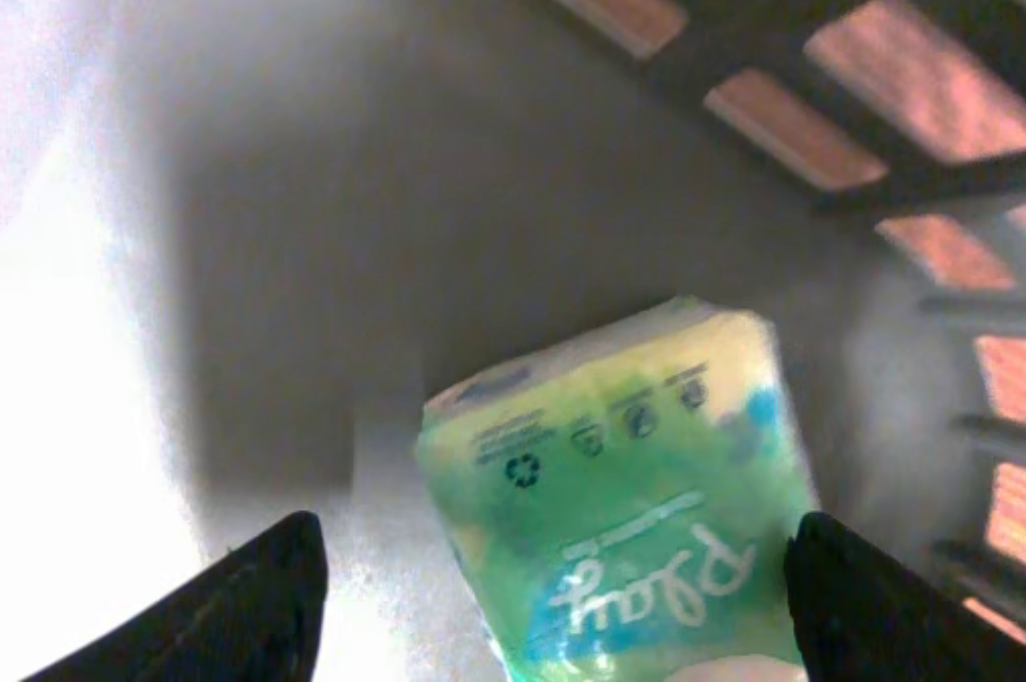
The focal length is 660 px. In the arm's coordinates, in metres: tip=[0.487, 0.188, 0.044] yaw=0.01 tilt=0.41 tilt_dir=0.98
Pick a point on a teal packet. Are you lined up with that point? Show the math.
Teal packet: at (612, 461)
Where the gripper would land: (544, 551)
Gap right in the picture ~ 0.009 m
Gap up in the picture ~ 0.014 m
Picture right, in the arm's axes = (cos(yaw), sin(yaw)) = (cos(0.01), sin(0.01)) = (1.000, 0.010)
Picture up, in the arm's axes = (-sin(yaw), cos(yaw)) = (-0.010, 1.000)
Move = gap right * picture right + gap up * picture up = 0.009 * (1.000, 0.010) + 0.014 * (-0.010, 1.000) = (0.009, 0.014) m
Target = tip + move = (0.487, 0.188) + (0.009, 0.014) = (0.496, 0.202) m
Length of the move = sqrt(0.009**2 + 0.014**2) = 0.017 m
Lined up (within 0.02 m)? 0.017 < 0.02, so yes
